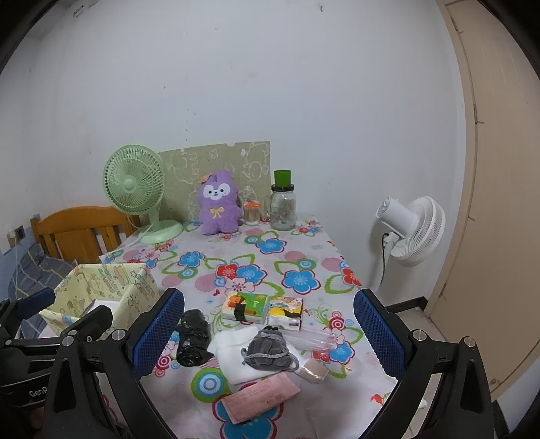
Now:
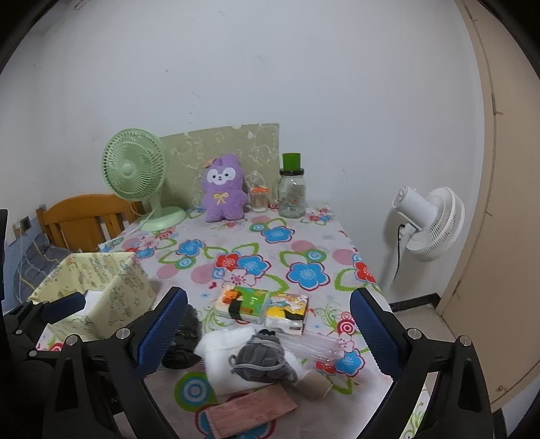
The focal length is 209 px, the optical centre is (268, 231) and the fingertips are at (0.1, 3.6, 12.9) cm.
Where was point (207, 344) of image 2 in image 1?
[218, 342]
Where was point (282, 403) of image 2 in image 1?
[288, 388]
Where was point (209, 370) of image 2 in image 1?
[222, 364]
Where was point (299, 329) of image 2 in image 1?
[297, 325]
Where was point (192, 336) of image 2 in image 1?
[204, 336]
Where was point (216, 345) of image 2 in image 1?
[227, 342]
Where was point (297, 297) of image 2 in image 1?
[293, 299]
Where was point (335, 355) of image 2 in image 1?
[329, 346]
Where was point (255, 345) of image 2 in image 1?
[262, 339]
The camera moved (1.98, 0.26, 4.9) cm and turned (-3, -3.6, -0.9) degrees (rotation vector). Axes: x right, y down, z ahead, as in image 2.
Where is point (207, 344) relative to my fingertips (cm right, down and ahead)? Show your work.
In image 1: (218, 342)
Lens distortion: too large to triangulate
Depth: about 22.3 cm
Right of the camera: about -7.6 cm
Down from the camera: about 14.0 cm
Offset = (right, down, depth) - fingertips = (-7.6, 14.0, 22.3) - (0.1, 3.6, 12.9) = (-7.7, 10.4, 9.4) cm
If I closed now, would that point be between the fingertips? no
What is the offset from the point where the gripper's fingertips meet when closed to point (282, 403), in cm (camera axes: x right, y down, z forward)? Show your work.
In image 1: (288, 388)
Lens distortion: too large to triangulate
Depth: about 16.6 cm
Right of the camera: about 1.5 cm
Down from the camera: about 18.4 cm
Offset = (right, down, depth) - fingertips = (1.5, 18.4, 16.6) - (0.1, 3.6, 12.9) = (1.4, 14.8, 3.7) cm
If I closed now, would that point be between the fingertips? no
